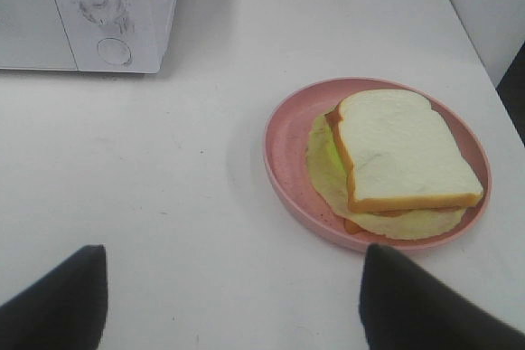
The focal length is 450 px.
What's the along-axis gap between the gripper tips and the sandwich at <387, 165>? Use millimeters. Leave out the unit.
257
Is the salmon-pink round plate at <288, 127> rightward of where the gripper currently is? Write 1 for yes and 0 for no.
1
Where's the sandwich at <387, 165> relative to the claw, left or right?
right
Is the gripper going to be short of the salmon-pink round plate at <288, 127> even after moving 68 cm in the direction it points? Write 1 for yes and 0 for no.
0
